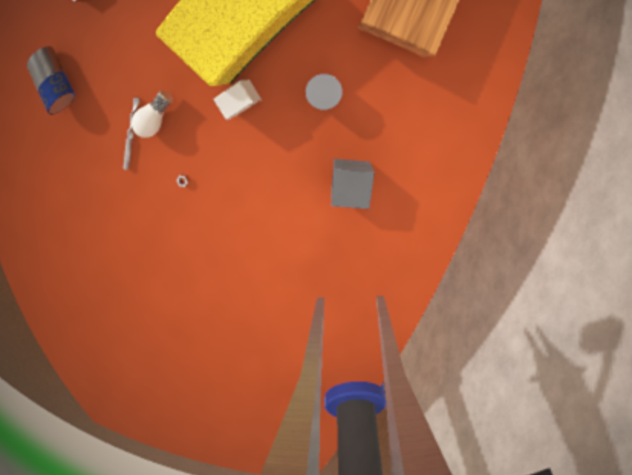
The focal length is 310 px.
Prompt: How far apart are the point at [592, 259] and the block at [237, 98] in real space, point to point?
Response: 506 millimeters

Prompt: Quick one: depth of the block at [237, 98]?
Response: 192 millimeters

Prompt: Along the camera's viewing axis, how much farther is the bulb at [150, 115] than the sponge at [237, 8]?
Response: 55 millimeters

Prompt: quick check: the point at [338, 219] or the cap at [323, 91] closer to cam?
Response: the cap at [323, 91]

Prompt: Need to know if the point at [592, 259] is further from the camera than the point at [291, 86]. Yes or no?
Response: yes

